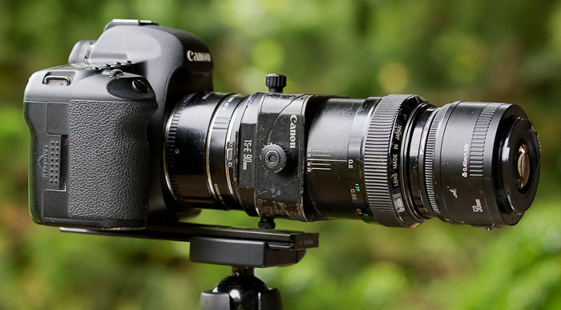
Tell me how wide the lens barrel at <353, 157> is. Round it. Say it as you would aloud.
Answer: seven centimetres
Next: overall length of the lens barrel at <353, 157>. Round it. Say it as you would aloud.
Answer: twenty-one centimetres
Can u tell how long the ribbed focus ring at <381, 160> is
Round it. Say it as you would aloud.
Answer: seven centimetres
